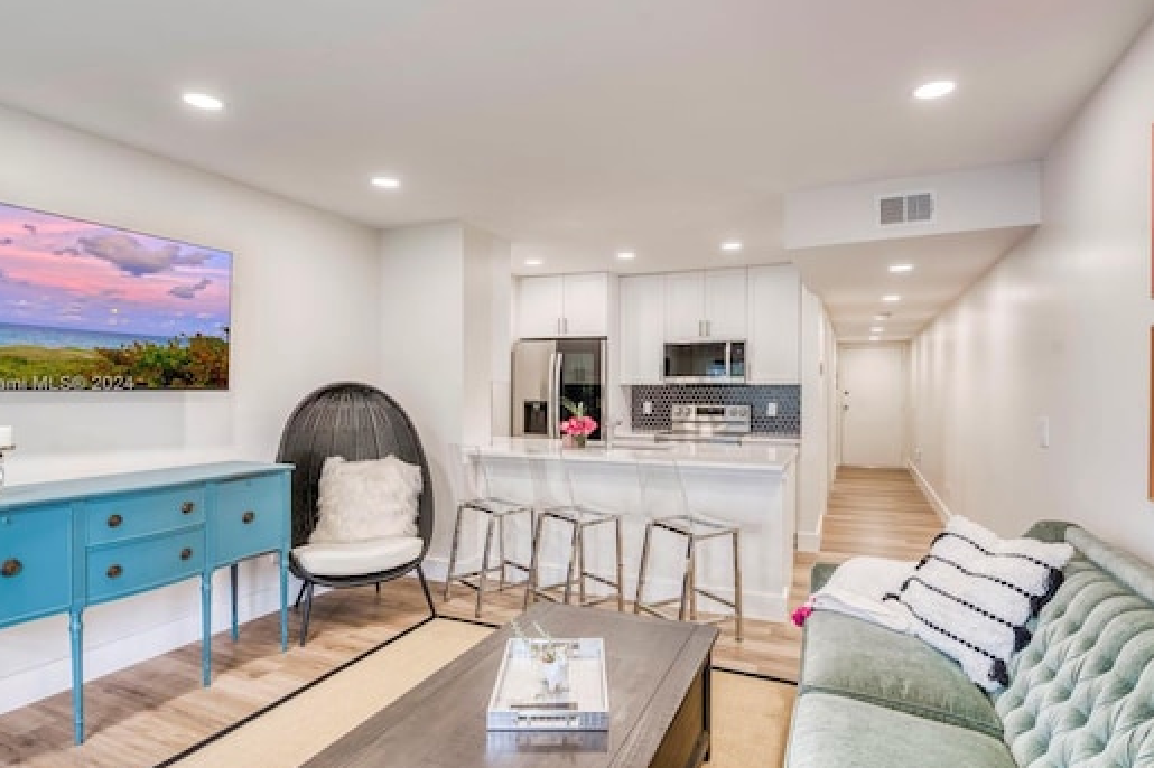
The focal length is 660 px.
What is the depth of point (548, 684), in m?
1.836
